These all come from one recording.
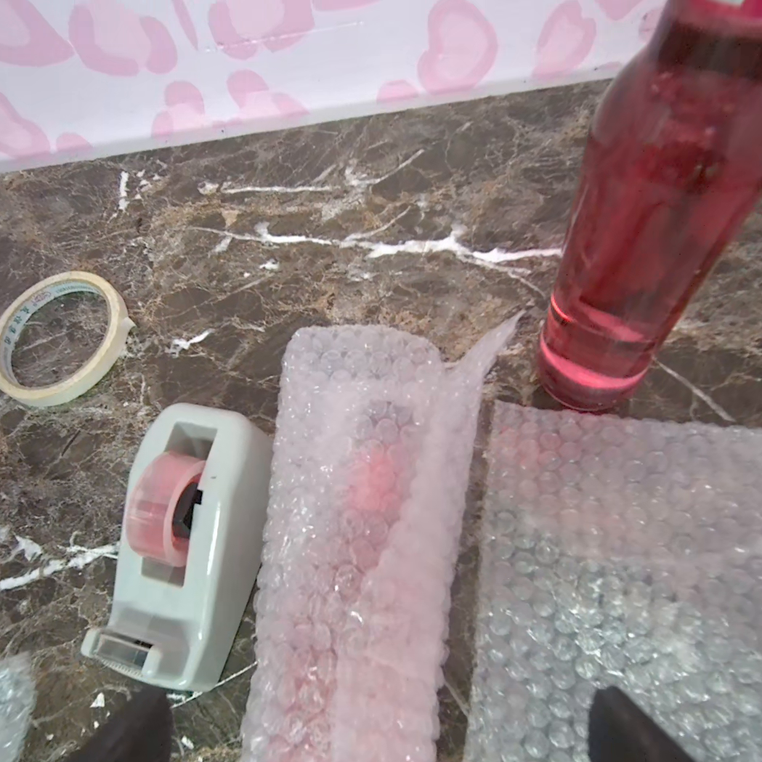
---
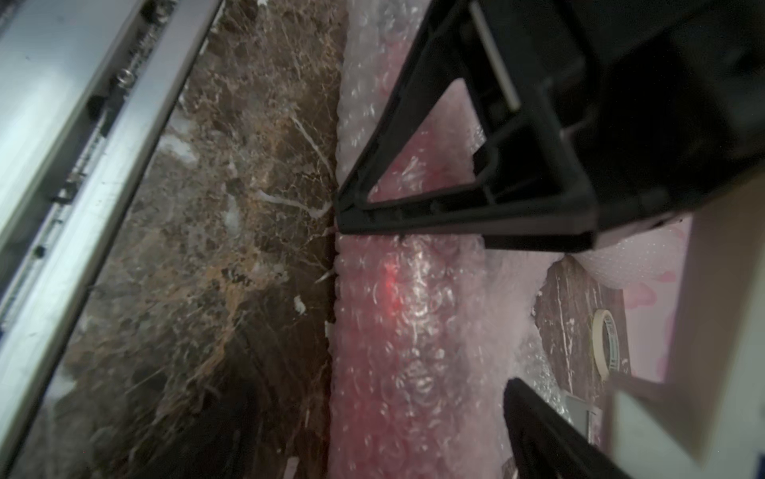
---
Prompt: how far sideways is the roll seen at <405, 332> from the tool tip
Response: 0.9 cm right

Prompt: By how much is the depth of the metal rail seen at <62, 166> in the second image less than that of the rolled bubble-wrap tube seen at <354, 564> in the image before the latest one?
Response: 9.5 cm

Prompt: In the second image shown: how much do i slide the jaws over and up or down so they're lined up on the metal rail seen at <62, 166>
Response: 10.1 cm left and 7.0 cm up

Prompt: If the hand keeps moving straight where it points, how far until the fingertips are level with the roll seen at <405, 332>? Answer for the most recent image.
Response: About 1.0 cm

